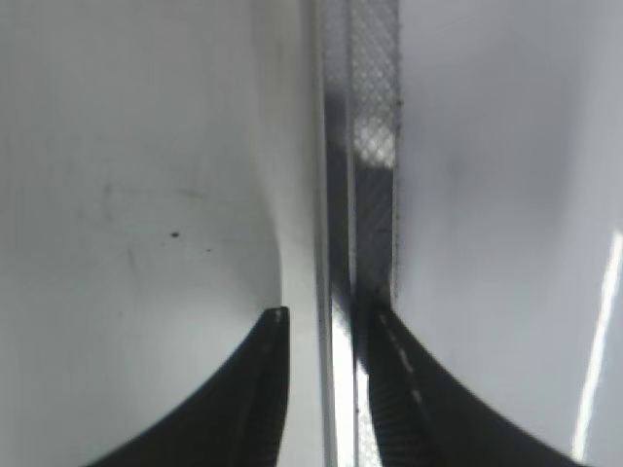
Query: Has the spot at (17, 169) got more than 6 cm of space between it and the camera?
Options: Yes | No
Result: Yes
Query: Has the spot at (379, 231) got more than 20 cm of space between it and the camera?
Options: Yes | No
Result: No
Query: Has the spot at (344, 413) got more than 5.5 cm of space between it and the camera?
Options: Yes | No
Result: Yes
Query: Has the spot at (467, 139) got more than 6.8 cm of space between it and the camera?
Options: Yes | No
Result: Yes
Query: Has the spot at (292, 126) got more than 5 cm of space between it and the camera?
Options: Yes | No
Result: Yes
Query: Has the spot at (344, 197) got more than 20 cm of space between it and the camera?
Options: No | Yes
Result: No
